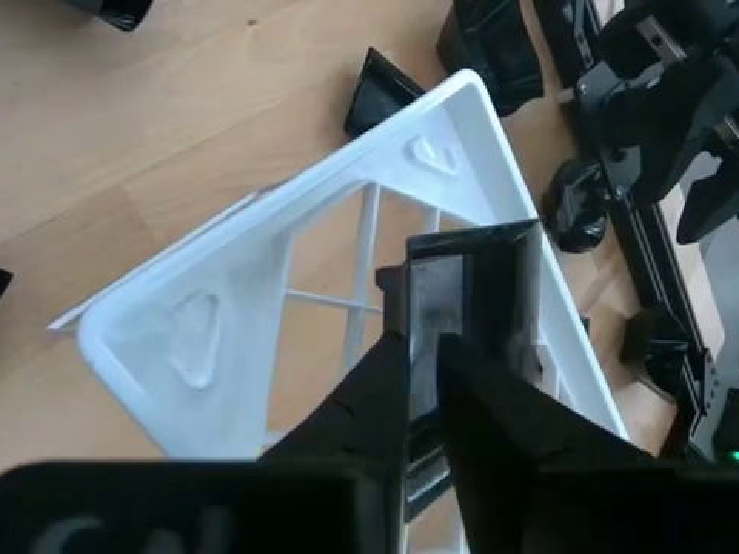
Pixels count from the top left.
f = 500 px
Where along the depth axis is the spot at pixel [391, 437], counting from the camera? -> 6.2 centimeters, roughly.
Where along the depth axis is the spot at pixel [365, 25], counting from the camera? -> 33.1 centimeters, roughly.
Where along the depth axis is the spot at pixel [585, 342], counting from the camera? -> 19.5 centimeters, roughly.
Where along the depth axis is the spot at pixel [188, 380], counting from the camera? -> 10.7 centimeters, roughly.
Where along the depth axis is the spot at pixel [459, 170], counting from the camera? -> 16.8 centimeters, roughly.
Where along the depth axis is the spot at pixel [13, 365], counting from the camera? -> 20.3 centimeters, roughly.
